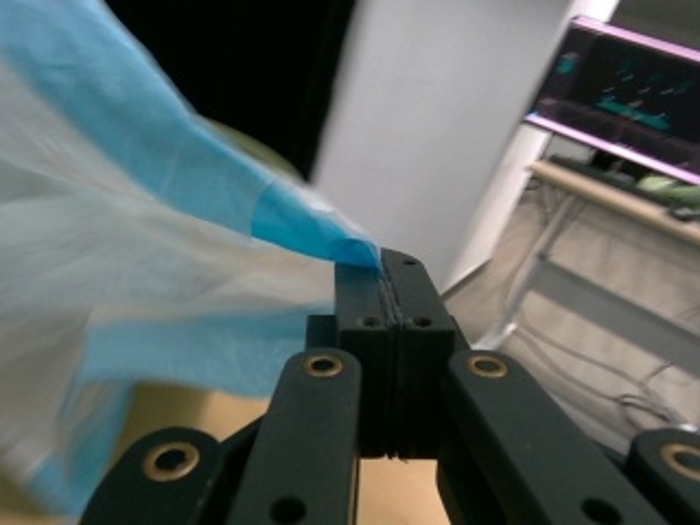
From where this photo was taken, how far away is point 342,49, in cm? I'd estimate 172.9 cm.
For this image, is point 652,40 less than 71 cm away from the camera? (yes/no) No.
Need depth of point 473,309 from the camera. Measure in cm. Its depth is about 211.4 cm.
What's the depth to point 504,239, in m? It's about 3.176 m away.
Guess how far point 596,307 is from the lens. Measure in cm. Maybe 176.7 cm.
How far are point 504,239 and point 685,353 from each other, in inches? My estimate is 62.5 in.
